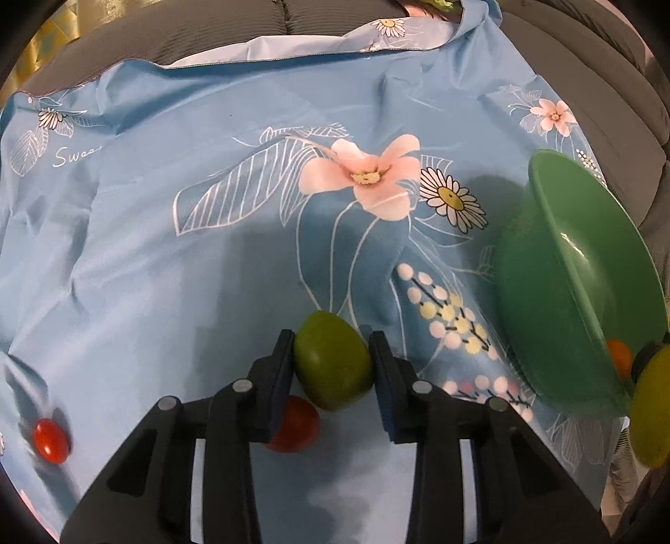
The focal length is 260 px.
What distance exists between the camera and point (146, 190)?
155 mm

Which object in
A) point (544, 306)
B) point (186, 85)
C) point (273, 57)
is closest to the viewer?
point (544, 306)

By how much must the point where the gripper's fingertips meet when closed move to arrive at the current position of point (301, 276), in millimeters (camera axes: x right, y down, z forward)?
(-18, -33, 10)

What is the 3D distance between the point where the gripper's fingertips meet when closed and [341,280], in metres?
0.03

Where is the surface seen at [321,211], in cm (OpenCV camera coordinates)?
(-0.7, -3.3, 13.2)

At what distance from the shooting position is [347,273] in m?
0.13

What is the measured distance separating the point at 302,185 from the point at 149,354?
0.432 ft

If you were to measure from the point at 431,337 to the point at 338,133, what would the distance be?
0.18 metres

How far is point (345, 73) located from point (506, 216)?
304 millimetres

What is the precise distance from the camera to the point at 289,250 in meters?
0.14

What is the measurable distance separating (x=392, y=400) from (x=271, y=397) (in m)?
0.04

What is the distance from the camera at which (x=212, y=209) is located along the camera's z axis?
0.439 feet

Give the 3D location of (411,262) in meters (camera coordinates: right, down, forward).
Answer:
(0.035, -0.005, 0.117)

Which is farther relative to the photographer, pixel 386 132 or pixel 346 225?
pixel 386 132

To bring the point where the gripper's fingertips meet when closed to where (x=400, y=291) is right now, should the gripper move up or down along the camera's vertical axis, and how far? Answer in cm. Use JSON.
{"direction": "up", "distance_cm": 2.6}

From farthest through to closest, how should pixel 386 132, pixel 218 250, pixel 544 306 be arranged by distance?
pixel 386 132 > pixel 218 250 > pixel 544 306

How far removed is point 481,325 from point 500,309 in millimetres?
44

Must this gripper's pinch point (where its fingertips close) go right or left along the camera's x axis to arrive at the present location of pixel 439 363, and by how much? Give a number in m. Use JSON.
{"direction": "right", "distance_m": 0.046}

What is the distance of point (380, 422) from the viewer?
0.11 metres

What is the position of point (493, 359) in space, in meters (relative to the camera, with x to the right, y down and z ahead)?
(0.071, 0.038, 0.094)

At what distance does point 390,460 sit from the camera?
9.9 centimetres

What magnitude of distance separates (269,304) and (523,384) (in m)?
0.16

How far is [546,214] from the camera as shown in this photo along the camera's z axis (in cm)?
8.4

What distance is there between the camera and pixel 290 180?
145 mm

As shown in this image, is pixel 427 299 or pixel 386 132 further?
pixel 386 132

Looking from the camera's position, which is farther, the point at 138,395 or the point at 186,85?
the point at 186,85

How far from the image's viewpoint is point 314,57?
302mm
